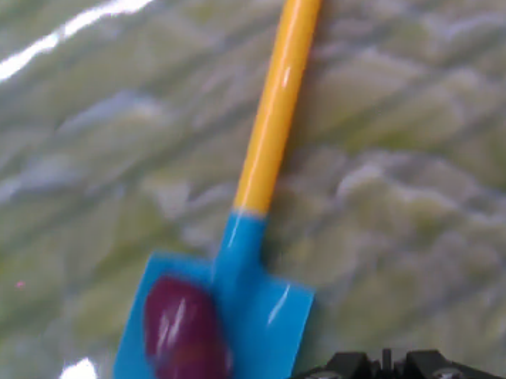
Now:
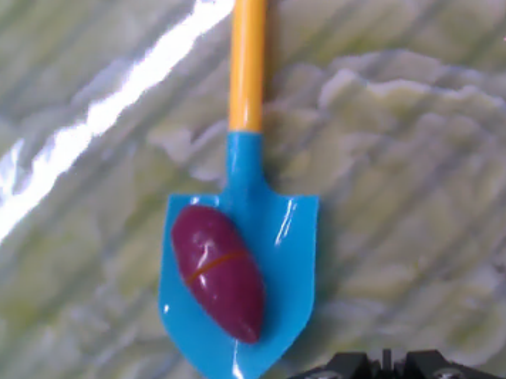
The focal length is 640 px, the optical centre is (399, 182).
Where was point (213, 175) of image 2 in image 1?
[206, 238]
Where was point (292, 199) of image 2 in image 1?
[287, 287]
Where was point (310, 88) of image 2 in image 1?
[331, 174]
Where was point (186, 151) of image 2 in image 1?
[181, 208]
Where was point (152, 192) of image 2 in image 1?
[133, 244]
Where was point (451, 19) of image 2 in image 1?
[498, 138]
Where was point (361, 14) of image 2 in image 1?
[405, 108]
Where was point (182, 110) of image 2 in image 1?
[187, 162]
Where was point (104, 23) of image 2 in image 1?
[122, 45]
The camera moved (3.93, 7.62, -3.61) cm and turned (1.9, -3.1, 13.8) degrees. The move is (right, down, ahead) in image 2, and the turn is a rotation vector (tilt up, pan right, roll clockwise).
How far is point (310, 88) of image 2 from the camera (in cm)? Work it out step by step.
Same point in image 1: (331, 174)
Lens distortion: small
With the camera's turn undone = (331, 174) rotated by (-1.9, 3.1, -13.8) degrees = (368, 207)
Shift in y = 207 − 88 = 119 px
Pixels from centre = 207 − 182 = 25 px
Depth = (focal length × move down − pixels from centre × move ahead) ÷ shift = (640 × 7.62 − 25 × (-3.61)) ÷ 119 = (4876.8 − (-90.25)) ÷ 119 = 4967.05 ÷ 119 = 41.7 cm
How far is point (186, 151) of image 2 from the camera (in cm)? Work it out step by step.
Same point in image 1: (181, 208)
Lens distortion: small
With the camera's turn undone = (181, 208) rotated by (-1.9, 3.1, -13.8) degrees = (233, 275)
Shift in y = 275 − 151 = 124 px
Pixels from centre = 275 − 182 = 93 px
Depth = (focal length × move down − pixels from centre × move ahead) ÷ shift = (640 × 7.62 − 93 × (-3.61)) ÷ 124 = (4876.8 − (-335.73)) ÷ 124 = 5212.53 ÷ 124 = 42.0 cm
